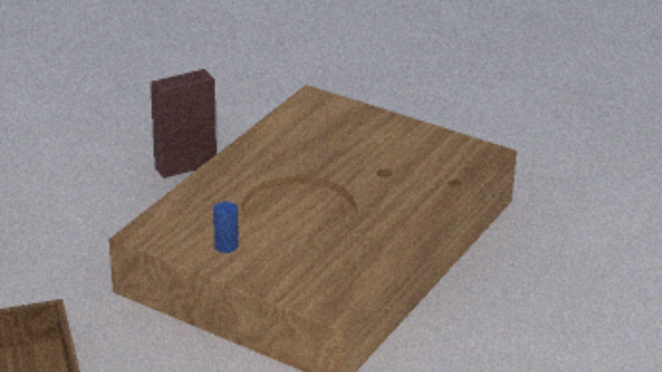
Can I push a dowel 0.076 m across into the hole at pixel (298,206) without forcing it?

no

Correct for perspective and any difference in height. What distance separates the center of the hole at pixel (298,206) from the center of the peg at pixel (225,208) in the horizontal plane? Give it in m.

0.045 m

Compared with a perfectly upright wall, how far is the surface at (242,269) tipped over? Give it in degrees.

90 deg

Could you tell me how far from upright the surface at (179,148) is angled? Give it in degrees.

0 deg

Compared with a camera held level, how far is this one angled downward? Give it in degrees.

33 deg

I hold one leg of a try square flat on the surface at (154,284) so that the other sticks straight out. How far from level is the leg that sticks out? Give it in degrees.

0 deg

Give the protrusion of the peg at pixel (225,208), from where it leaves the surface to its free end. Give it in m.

0.020 m

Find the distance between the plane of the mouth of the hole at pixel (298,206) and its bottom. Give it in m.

0.005 m

